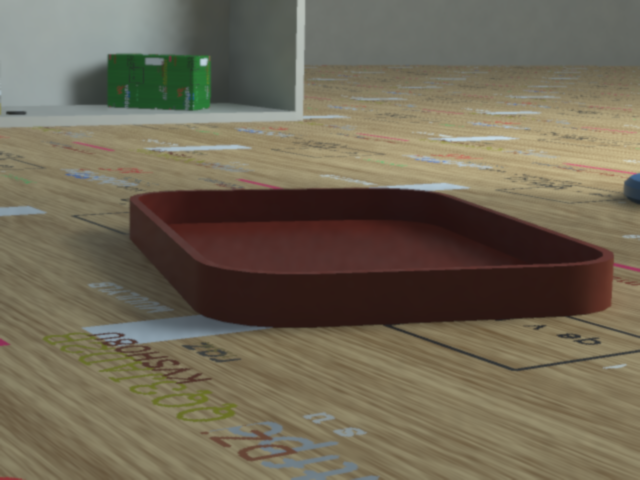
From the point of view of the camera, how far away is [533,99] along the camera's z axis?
255.2 cm

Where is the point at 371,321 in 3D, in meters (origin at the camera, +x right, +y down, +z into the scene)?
(0.023, 0.037, 0.601)

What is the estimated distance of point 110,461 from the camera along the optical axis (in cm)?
40.8

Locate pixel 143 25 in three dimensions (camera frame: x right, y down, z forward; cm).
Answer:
(-25.5, -31.0, 192.1)

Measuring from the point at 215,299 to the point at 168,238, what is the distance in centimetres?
9.4

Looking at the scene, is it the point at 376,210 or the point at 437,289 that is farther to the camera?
the point at 376,210

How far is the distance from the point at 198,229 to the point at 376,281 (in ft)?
0.887

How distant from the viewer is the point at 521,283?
0.619 m

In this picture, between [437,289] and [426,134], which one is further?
[426,134]

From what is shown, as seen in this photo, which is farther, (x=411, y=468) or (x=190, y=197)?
(x=190, y=197)

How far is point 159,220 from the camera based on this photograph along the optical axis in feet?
2.417

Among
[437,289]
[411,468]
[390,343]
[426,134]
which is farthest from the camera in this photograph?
[426,134]

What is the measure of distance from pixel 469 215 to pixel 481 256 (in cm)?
6.7

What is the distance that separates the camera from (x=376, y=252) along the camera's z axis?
776 mm

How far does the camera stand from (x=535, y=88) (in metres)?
3.024

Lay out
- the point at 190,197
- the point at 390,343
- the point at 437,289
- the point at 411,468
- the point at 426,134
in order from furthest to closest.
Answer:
the point at 426,134
the point at 190,197
the point at 437,289
the point at 390,343
the point at 411,468

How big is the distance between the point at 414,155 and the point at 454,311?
79.4cm

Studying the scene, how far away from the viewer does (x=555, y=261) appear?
719mm

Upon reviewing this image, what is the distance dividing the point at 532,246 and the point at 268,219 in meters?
0.209

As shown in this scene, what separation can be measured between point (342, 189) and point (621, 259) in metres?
0.202

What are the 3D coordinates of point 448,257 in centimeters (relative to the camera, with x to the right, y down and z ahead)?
(7.4, 1.0, 76.5)

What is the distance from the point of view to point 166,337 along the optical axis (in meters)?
0.570

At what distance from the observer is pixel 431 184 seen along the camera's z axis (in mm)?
1142
